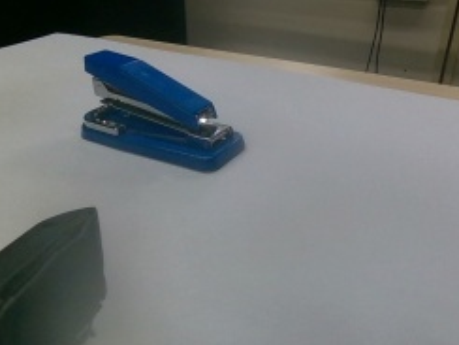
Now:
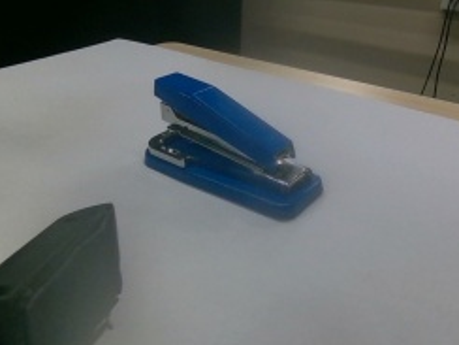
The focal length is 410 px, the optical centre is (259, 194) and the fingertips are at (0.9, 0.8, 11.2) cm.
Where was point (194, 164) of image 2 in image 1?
[127, 132]
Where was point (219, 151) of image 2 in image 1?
[149, 118]
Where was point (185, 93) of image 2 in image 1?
[113, 67]
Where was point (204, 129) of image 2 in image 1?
[133, 98]
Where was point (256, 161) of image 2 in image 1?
[182, 122]
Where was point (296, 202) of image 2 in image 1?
[218, 155]
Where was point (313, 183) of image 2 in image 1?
[235, 139]
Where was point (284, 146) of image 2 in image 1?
[205, 106]
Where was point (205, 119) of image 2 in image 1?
[134, 88]
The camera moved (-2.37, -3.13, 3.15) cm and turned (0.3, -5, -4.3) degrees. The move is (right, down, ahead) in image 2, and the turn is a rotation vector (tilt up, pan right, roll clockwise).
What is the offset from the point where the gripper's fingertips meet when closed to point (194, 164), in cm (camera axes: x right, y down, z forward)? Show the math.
Same point in image 1: (127, 132)
Lens distortion: small
Corrected for the turn = (127, 132) rotated by (-0.3, 5, 4.3) degrees = (170, 127)
Shift in y = 127 - 164 = -37 px
Pixels from centre = 127 - 194 = -67 px
Depth = (focal length * move down - pixels from centre * move ahead) / shift = (410 * (-3.13) - (-67) * 3.15) / (-37) = (-1283.3 - (-211.05)) / (-37) = -1072.25 / (-37) = 29.0 cm
Right of the camera = (x - centre x) * depth / focal length = (194 - 259) * 29.0 / 410 = -4.6 cm
Down from the camera = (y - centre y) * depth / focal length = (164 - 194) * 29.0 / 410 = -2.1 cm
From the fingertips = (right, down, depth) - fingertips = (-4.6, -2.1, 29.0) - (0.9, 0.8, 11.2) = (-5.5, -2.9, 17.8) cm
Would closing now pinch that exact spot? no
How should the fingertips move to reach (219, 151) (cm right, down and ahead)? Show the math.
Same point in image 1: (149, 118)
Lens distortion: small
Corrected for the turn = (149, 118) rotated by (-0.3, 5, 4.3) degrees = (192, 115)
Shift in y = 115 - 151 = -36 px
Pixels from centre = 115 - 194 = -79 px
Depth = (focal length * move down - pixels from centre * move ahead) / shift = (410 * (-3.13) - (-79) * 3.15) / (-36) = (-1283.3 - (-248.85)) / (-36) = -1034.45 / (-36) = 28.7 cm
Right of the camera = (x - centre x) * depth / focal length = (219 - 259) * 28.7 / 410 = -2.8 cm
Down from the camera = (y - centre y) * depth / focal length = (151 - 194) * 28.7 / 410 = -3.0 cm
From the fingertips = (right, down, depth) - fingertips = (-2.8, -3.0, 28.7) - (0.9, 0.8, 11.2) = (-3.7, -3.8, 17.5) cm
Would closing now pinch that exact spot? no
